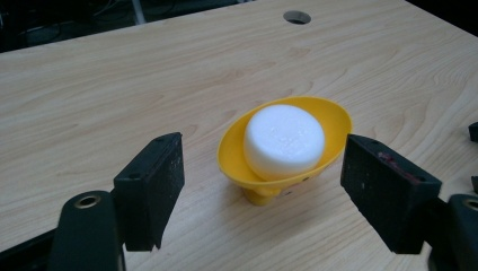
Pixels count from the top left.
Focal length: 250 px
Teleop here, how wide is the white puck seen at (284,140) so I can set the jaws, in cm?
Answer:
6.3cm
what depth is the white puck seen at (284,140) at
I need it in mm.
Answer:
189mm
